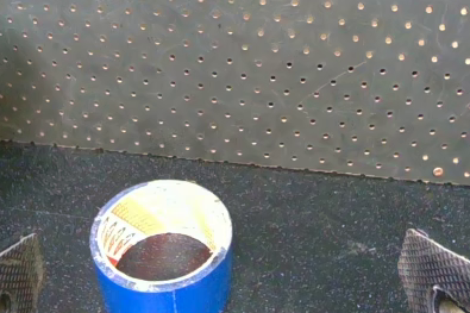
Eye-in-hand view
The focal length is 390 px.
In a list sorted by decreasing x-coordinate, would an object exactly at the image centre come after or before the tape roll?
Before.
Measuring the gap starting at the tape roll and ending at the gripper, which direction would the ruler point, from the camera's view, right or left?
Right.
